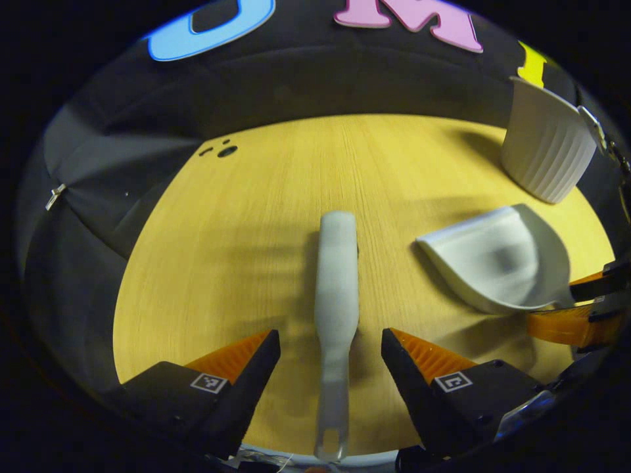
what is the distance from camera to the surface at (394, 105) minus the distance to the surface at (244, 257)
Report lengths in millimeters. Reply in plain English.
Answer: Relative to the camera, the surface at (394, 105) is deeper than the surface at (244, 257) by 156mm.
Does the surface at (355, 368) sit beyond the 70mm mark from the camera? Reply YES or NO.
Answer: YES
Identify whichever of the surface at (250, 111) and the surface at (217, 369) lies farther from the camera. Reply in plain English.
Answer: Measured from the camera, the farther of the surface at (250, 111) and the surface at (217, 369) is the surface at (250, 111).
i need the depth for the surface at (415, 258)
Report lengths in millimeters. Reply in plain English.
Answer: The scene depth at the surface at (415, 258) is 222mm.
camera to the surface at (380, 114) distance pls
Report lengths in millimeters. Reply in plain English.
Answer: The surface at (380, 114) sits 451mm from the camera.
